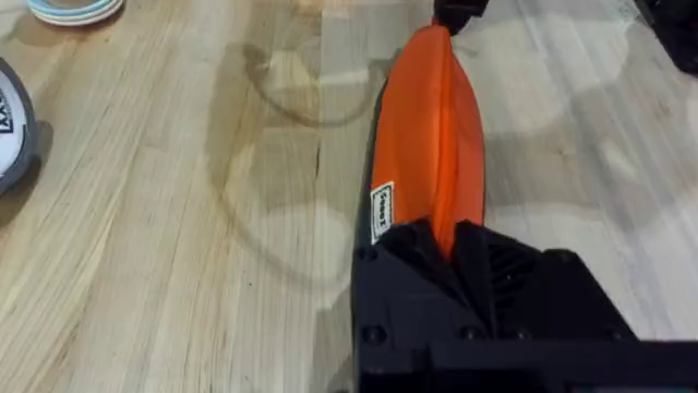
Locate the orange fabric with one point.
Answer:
[437,142]

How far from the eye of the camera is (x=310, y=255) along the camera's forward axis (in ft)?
0.89

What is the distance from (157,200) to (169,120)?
75 mm

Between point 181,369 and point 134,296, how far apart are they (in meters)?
0.06

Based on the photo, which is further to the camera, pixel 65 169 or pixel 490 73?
pixel 490 73

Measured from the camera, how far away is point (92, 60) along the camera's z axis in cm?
34.5

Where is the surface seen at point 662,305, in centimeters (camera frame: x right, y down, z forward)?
(22.3, 7.3, 27.9)

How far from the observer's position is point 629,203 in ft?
1.06

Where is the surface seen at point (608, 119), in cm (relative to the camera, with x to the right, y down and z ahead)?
(24.6, -7.6, 37.2)

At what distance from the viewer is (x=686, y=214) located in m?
0.32

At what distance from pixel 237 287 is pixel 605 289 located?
255 mm

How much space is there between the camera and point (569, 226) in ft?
1.00

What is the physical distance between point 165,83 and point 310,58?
0.426 feet

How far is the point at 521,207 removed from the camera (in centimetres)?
31.1

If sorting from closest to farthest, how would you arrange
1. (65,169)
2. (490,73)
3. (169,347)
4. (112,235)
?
1. (169,347)
2. (112,235)
3. (65,169)
4. (490,73)

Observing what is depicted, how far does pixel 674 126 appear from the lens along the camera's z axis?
0.38 m

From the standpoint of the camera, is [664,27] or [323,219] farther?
[664,27]

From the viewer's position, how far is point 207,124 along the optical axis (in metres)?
0.32
